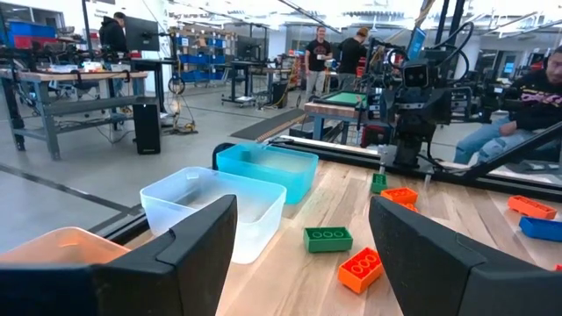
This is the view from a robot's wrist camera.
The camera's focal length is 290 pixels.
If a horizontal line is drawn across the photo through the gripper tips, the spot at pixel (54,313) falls below it.
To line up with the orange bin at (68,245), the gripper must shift left.
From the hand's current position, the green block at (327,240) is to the right.
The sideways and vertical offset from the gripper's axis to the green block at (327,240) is 50 millimeters right and 181 millimeters down.
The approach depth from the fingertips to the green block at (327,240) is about 235 millimeters.
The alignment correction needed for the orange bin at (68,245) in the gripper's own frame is 244 millimeters left and 135 millimeters down.
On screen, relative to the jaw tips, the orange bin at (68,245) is lower.
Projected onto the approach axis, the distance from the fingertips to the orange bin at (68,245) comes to 159 millimeters.
